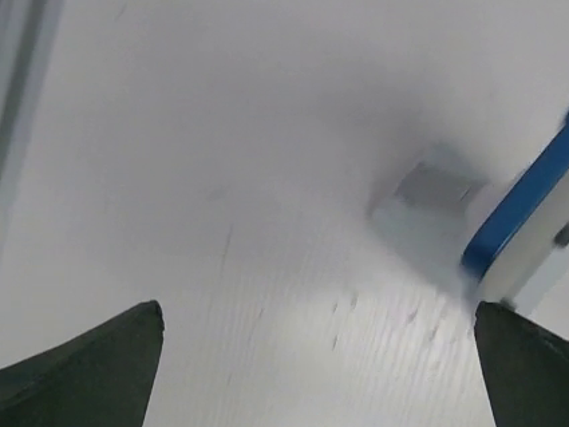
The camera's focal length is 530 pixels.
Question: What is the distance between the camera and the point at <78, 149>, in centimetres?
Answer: 30 cm

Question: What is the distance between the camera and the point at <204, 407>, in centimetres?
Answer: 30 cm

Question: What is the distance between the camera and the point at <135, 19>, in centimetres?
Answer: 30 cm

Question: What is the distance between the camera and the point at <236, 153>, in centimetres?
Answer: 30 cm

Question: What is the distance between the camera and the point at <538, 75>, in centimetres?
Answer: 30 cm

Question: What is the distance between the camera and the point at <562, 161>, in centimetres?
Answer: 13 cm

